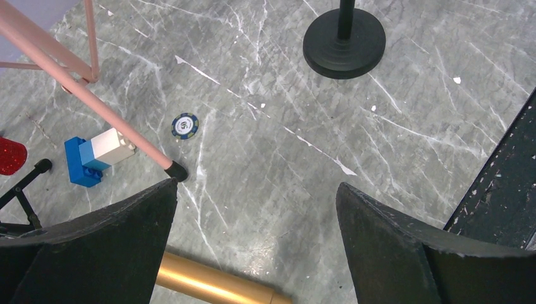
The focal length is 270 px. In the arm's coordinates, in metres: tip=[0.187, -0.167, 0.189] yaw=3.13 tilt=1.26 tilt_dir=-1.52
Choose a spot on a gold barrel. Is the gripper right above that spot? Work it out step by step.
Gold barrel: pixel (186, 277)
Spot straight below the gripper: (289, 224)
Error right in the picture ≈ -0.107 m
Error up in the picture ≈ -0.057 m
Picture right, in the arm's axes = (cos(yaw), sin(yaw)) = (cos(3.13), sin(3.13)) = (-1.000, 0.012)
Picture up, in the arm's axes = (-sin(yaw), cos(yaw)) = (-0.012, -1.000)
Move = error right * picture right + error up * picture up = -0.107 * (-1.000, 0.012) + (-0.057) * (-0.012, -1.000) = (0.108, 0.056) m
New position = tip + move = (0.187, -0.167) + (0.108, 0.056) = (0.295, -0.111) m
Length of the move = sqrt(0.108^2 + 0.056^2) = 0.122 m
Lined up (within 0.02 m)? 0.122 >= 0.02, so no
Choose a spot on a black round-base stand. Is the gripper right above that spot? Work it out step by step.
Black round-base stand: pixel (345, 34)
Spot straight below the gripper: (289, 224)
Error right in the picture ≈ 0.080 m
Error up in the picture ≈ 0.236 m
Picture right, in the arm's axes = (cos(yaw), sin(yaw)) = (cos(3.13), sin(3.13)) = (-1.000, 0.012)
Picture up, in the arm's axes = (-sin(yaw), cos(yaw)) = (-0.012, -1.000)
Move = error right * picture right + error up * picture up = 0.080 * (-1.000, 0.012) + 0.236 * (-0.012, -1.000) = (-0.083, -0.235) m
New position = tip + move = (0.187, -0.167) + (-0.083, -0.235) = (0.104, -0.402) m
Length of the move = sqrt((-0.083)^2 + (-0.235)^2) = 0.249 m
Lined up (within 0.02 m)? 0.249 >= 0.02, so no
